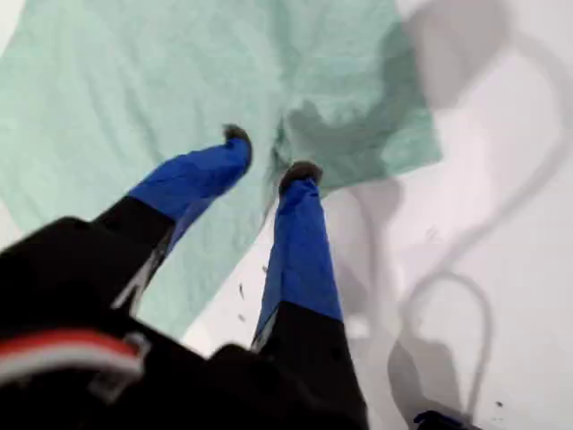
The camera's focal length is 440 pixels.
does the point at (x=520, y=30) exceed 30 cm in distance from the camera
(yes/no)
no
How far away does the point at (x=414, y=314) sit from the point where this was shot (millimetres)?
Somewhere near 250 mm.
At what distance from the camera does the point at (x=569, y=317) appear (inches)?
Depth: 8.4 in.
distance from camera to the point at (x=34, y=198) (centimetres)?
35.7 cm or so.
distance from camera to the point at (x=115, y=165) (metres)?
About 0.318 m from the camera.
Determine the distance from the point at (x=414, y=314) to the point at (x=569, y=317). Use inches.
About 2.9 in, straight-line.
